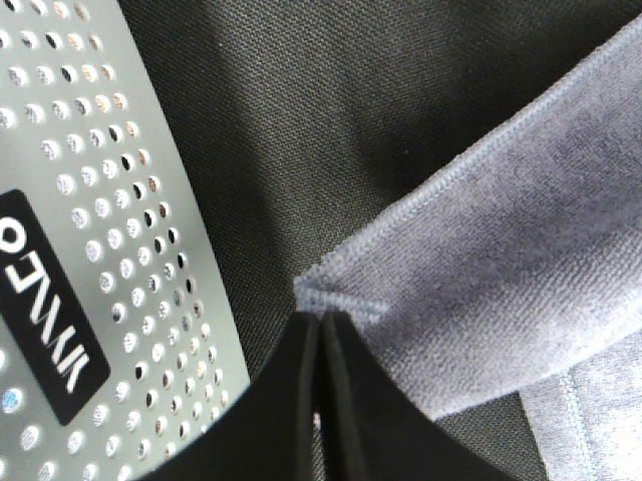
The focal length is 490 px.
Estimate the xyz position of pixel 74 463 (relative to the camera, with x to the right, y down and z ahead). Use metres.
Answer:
(-0.061, 0.061, 0.124)

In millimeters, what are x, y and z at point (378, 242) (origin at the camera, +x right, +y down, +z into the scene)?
(17, 7, 145)

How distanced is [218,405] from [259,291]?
5.1 centimetres

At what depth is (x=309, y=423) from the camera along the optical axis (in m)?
0.073

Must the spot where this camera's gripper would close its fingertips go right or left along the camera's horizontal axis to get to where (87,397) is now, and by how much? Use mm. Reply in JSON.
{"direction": "left", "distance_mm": 61}

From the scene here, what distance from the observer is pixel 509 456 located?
0.223 m

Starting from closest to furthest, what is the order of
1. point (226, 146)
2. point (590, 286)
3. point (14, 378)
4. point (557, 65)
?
point (14, 378)
point (590, 286)
point (557, 65)
point (226, 146)

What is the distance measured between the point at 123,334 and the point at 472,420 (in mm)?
155

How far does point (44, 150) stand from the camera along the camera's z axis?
0.432ft

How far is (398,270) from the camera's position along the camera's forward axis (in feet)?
0.481

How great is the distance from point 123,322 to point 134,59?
9.6 centimetres

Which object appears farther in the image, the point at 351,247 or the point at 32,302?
the point at 351,247

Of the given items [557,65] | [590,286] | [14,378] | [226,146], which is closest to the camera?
[14,378]

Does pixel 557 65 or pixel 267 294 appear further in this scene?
pixel 267 294

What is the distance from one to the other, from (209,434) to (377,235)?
0.282 ft

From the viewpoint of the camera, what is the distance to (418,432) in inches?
2.77

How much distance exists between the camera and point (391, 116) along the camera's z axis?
0.617 ft

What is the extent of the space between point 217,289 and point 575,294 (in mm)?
132

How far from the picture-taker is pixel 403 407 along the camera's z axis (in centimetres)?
7.8

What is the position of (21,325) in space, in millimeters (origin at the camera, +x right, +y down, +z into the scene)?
(-69, 25, 116)

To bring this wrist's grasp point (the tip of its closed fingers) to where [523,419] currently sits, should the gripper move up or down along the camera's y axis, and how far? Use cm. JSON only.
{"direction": "down", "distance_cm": 5.5}

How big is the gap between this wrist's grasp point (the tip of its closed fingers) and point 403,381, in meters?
0.032

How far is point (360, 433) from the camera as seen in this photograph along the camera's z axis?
7.0 cm

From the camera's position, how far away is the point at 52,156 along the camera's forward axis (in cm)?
13.4

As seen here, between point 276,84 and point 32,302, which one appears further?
point 276,84

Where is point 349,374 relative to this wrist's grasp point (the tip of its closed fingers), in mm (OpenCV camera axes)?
(5, -4, -33)

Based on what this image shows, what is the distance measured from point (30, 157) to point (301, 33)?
0.104m
